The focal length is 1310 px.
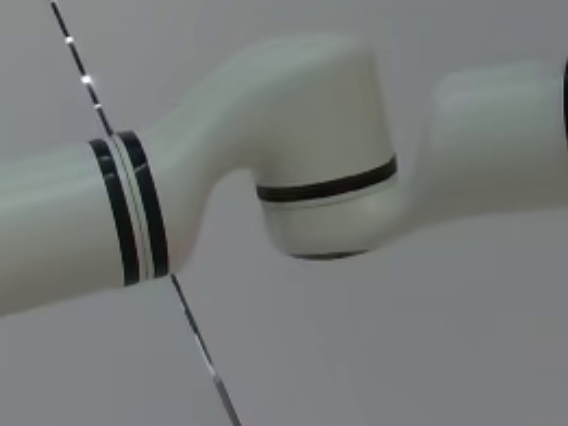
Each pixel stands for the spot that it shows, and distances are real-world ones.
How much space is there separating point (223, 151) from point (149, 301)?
465 mm

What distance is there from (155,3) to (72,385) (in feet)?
0.942

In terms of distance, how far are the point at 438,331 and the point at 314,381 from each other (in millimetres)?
99

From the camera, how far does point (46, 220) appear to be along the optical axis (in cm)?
48.3

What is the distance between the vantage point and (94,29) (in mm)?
971

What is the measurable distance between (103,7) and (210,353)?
0.268 metres

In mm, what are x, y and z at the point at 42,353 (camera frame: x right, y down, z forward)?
(-172, 100, 941)

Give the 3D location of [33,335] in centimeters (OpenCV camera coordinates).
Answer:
(-17.8, 8.7, 94.2)

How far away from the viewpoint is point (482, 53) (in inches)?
39.09

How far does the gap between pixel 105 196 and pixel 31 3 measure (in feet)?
1.680

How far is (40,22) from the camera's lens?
962mm

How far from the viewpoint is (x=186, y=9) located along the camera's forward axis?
0.979m

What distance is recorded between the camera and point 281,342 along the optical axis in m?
0.966

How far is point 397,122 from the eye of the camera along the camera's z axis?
38.61 inches

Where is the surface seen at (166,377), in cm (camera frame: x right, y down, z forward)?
(-8.4, 11.8, 95.3)

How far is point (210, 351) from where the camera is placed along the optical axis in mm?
958

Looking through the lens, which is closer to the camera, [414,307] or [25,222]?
[25,222]

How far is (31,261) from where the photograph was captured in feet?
1.585

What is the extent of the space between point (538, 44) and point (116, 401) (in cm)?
41.0

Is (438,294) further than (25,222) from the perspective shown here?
Yes
